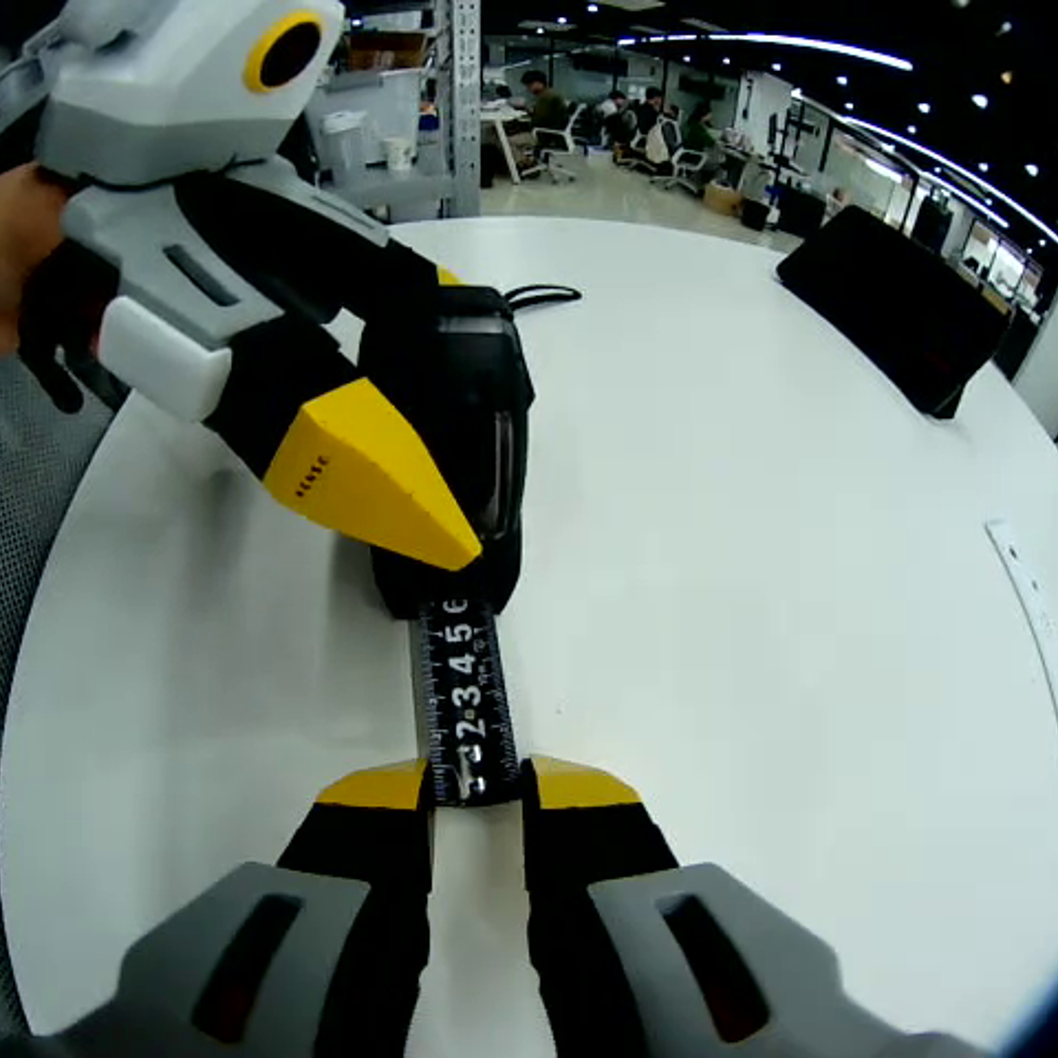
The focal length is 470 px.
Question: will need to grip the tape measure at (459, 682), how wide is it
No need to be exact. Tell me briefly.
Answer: 24 mm or so.

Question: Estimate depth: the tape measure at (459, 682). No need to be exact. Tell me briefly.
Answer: 124 mm or so.

